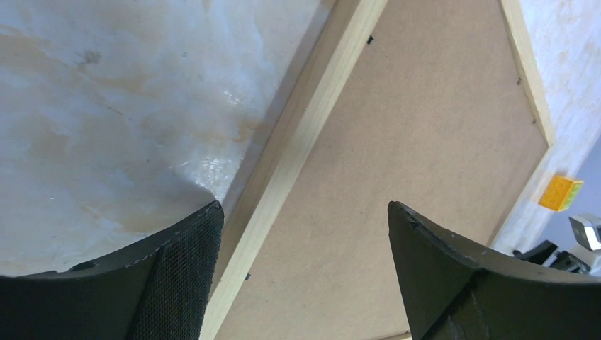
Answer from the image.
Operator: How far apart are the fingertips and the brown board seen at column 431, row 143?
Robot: 14.5 cm
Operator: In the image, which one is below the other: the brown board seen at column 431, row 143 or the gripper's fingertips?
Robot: the gripper's fingertips
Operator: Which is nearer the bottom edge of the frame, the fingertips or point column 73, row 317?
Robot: point column 73, row 317
